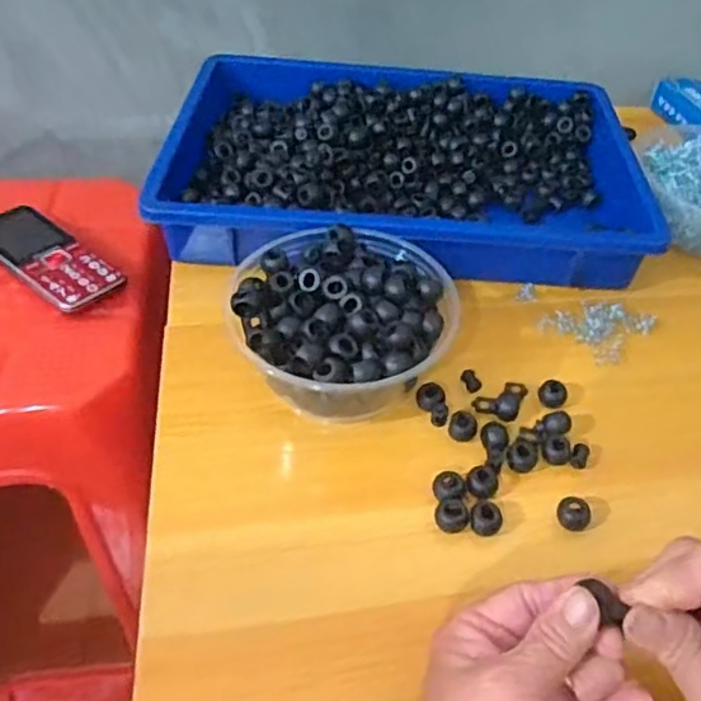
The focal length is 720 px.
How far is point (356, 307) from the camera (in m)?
0.404
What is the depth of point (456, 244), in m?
0.566
